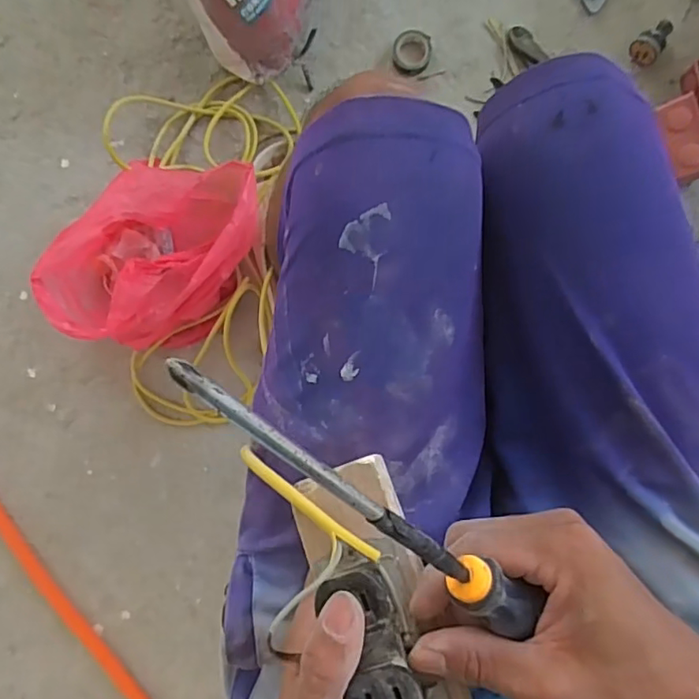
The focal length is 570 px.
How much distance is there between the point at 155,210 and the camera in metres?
0.647

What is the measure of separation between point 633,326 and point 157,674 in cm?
80.5

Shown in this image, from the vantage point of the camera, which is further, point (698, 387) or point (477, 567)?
point (698, 387)

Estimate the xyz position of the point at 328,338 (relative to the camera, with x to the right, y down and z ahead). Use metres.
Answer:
(-0.011, -0.006, 0.290)

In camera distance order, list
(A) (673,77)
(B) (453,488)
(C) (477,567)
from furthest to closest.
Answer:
(A) (673,77)
(B) (453,488)
(C) (477,567)

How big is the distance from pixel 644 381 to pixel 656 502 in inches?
2.42

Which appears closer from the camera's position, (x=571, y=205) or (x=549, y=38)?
(x=571, y=205)

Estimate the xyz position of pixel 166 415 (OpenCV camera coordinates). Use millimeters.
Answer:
(-262, 94, 812)

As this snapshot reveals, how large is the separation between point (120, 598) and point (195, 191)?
23.00 inches

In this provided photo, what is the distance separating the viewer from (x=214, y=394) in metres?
0.140

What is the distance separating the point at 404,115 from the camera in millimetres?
282

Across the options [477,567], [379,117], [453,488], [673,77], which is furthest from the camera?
[673,77]

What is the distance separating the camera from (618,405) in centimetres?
29.0

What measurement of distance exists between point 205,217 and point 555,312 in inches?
21.46

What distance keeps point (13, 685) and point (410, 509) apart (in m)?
0.836

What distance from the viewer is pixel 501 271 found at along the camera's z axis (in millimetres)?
323

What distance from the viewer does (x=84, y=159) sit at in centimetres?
81.3

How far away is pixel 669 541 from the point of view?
289 mm

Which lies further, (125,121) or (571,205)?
(125,121)

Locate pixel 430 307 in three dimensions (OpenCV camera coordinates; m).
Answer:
(0.041, -0.021, 0.289)

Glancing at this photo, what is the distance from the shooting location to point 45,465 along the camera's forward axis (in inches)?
32.52

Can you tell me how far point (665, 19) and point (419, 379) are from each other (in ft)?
2.416

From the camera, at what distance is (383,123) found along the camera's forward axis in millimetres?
281
